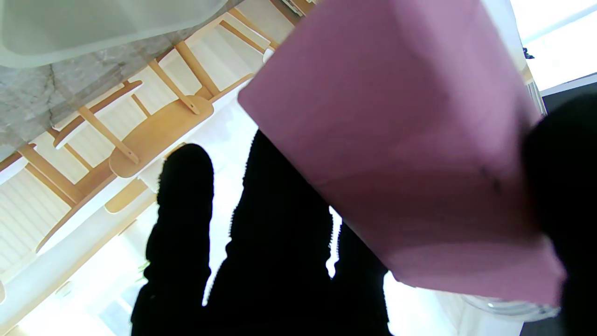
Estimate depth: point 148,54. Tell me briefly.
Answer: From the viewpoint of this photo, point 148,54 is 38 cm away.
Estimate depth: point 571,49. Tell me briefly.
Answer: From the viewpoint of this photo, point 571,49 is 123 cm away.
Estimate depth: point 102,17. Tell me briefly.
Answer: From the viewpoint of this photo, point 102,17 is 20 cm away.
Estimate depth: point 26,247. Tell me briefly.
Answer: From the viewpoint of this photo, point 26,247 is 35 cm away.
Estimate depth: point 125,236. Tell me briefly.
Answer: From the viewpoint of this photo, point 125,236 is 37 cm away.
